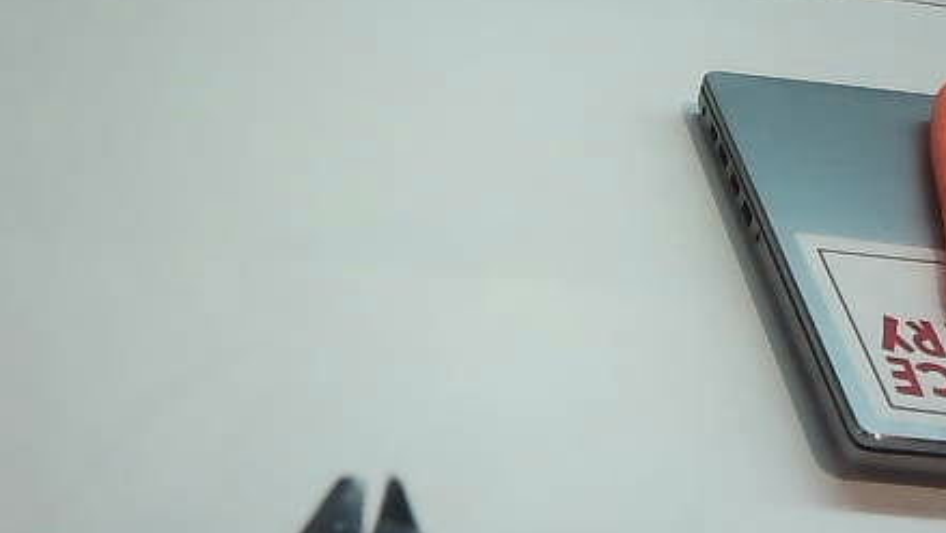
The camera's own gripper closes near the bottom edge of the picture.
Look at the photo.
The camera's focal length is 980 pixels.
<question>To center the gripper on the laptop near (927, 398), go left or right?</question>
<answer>Right for the laptop near (927, 398).</answer>
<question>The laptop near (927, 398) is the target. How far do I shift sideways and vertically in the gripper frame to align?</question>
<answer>It's 0.152 m to the right and 0.143 m down in the gripper's frame.</answer>
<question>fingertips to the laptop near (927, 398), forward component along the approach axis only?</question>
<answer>0.164 m.</answer>
